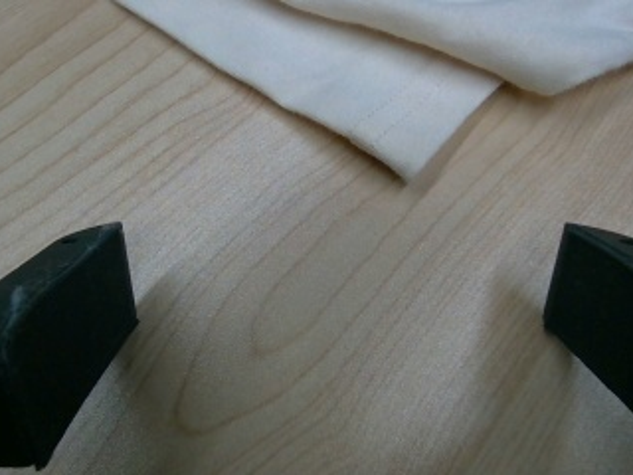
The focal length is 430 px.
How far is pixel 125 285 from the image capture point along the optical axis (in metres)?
0.080

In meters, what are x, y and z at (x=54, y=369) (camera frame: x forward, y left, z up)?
(0.061, 0.039, -0.019)

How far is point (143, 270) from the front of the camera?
0.328 feet

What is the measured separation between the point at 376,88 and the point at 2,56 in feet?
0.371

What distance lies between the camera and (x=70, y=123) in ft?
0.382

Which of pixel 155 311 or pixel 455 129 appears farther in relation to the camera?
pixel 455 129

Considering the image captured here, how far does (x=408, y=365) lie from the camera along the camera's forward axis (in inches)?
3.65

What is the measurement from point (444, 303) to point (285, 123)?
63 millimetres

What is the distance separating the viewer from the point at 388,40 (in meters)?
0.129

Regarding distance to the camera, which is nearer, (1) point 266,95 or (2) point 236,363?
(2) point 236,363

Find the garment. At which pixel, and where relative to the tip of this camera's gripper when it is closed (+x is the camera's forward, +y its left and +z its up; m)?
(396, 149), offset (-0.003, -0.014, 0.029)

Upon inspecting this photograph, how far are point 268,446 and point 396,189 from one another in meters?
0.067

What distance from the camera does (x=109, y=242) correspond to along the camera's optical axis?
76 mm

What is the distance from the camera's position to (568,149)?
0.382 ft

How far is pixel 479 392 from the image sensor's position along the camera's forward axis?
9.1 cm

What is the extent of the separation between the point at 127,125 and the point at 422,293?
0.295 feet

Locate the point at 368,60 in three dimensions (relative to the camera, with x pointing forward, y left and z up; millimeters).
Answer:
(125, -15, 52)
